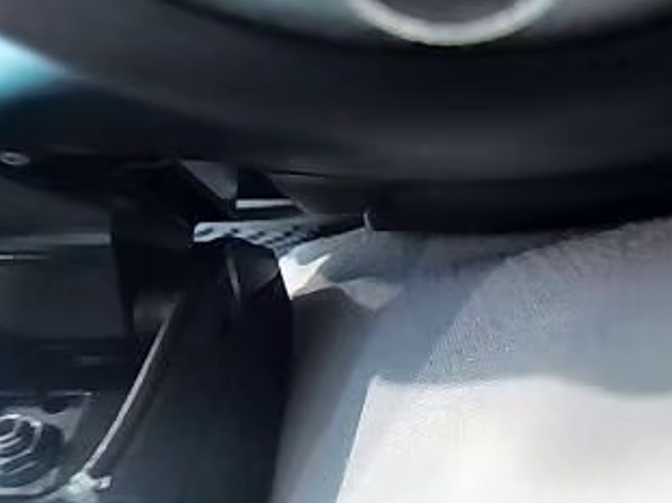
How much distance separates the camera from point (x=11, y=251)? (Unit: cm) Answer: 6.3 cm
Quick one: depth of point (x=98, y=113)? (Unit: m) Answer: 0.057 m
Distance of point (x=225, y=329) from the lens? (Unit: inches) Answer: 2.9 in
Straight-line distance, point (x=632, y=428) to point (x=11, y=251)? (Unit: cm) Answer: 5.8 cm
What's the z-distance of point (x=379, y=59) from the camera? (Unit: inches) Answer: 2.1 in
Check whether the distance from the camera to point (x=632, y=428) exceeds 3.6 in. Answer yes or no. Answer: no
